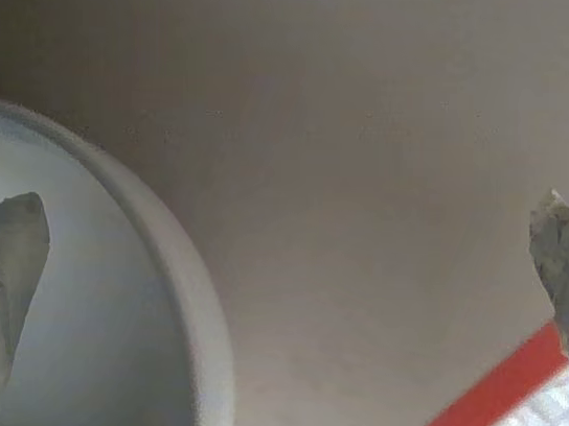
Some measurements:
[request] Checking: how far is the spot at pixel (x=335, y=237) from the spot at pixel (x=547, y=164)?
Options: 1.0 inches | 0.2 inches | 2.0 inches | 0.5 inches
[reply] 2.0 inches
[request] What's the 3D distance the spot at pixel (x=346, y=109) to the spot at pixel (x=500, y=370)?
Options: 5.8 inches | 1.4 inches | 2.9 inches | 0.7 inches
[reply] 2.9 inches
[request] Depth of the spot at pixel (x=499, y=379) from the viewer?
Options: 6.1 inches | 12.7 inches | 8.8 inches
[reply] 6.1 inches
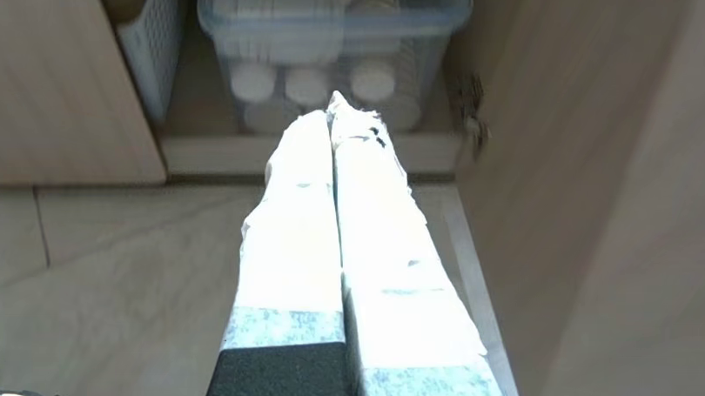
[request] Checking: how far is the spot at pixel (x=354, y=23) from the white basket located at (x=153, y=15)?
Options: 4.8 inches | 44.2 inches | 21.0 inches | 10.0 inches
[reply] 10.0 inches
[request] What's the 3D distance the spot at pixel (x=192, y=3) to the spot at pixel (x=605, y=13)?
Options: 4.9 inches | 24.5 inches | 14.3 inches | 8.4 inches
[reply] 24.5 inches
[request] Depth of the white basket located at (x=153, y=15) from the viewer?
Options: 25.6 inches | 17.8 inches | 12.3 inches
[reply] 25.6 inches
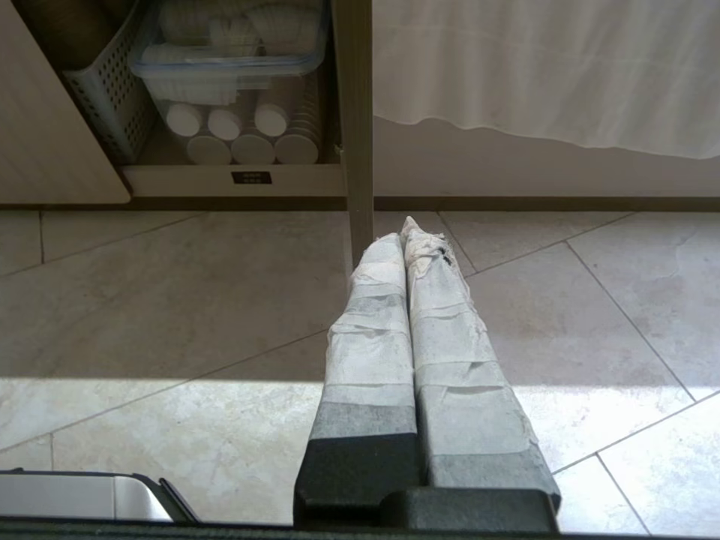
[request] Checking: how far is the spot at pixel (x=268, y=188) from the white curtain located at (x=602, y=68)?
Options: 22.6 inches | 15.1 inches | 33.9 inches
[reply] 22.6 inches
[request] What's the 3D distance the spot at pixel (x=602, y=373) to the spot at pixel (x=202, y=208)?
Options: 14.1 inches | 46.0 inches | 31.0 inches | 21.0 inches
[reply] 31.0 inches
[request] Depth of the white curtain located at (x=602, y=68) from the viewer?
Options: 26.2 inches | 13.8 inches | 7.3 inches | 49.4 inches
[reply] 26.2 inches
